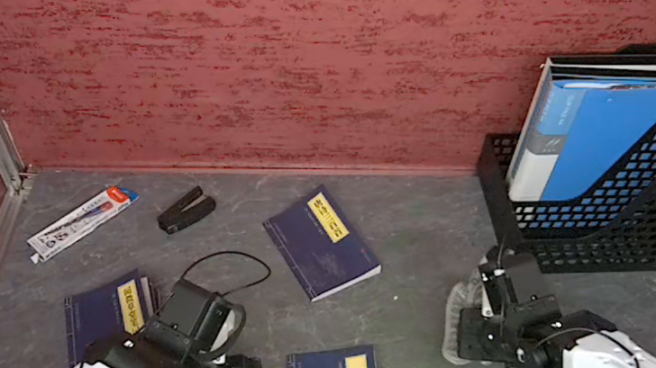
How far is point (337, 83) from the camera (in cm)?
110.2
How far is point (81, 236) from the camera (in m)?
1.13
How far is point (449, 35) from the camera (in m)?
1.03
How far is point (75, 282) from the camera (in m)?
1.08
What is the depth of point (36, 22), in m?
1.02
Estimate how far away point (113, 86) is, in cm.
111.7
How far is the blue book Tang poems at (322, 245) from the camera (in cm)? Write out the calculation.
Opposite edges: (289, 265), (354, 225)
Real size ≈ 12.9 cm
Size in pixels = √((354 - 289)² + (265 - 225)²) = 76 px
Focal length ≈ 650 px
Distance from the camera = focal length × real size / size in pixels = 650 × 12.9 / 76 = 110.3 cm
